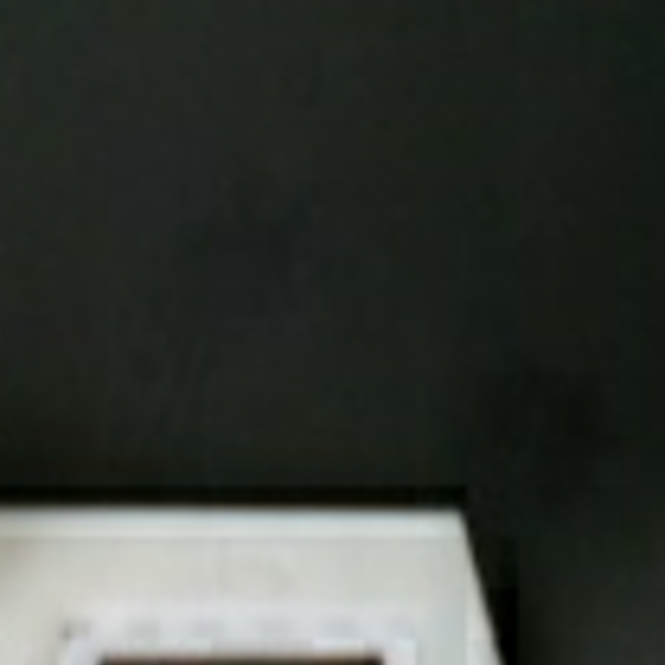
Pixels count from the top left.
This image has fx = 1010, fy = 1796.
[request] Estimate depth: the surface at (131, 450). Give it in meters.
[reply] 0.091 m
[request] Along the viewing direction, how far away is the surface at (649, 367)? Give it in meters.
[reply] 0.089 m
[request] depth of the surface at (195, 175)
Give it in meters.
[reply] 0.088 m
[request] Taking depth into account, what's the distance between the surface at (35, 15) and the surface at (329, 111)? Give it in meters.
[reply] 0.025 m
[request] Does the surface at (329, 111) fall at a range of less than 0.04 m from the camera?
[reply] no
